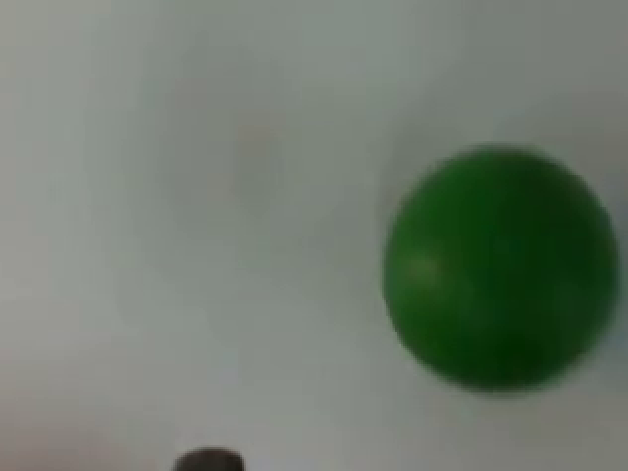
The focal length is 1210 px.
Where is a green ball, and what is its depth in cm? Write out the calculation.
Location: (503, 251)
Opposite edges: (416, 354), (584, 186)
Span in the image = sqrt((584 - 416)^2 + (354 - 186)^2) = 238 px
Real span ≈ 4.2 cm
Distance from the camera = focal length * real span / span in the image = 1210 * 4.2 / 238 = 21.4 cm
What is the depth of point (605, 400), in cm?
24.1
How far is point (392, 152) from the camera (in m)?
0.249
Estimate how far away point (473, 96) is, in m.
0.250
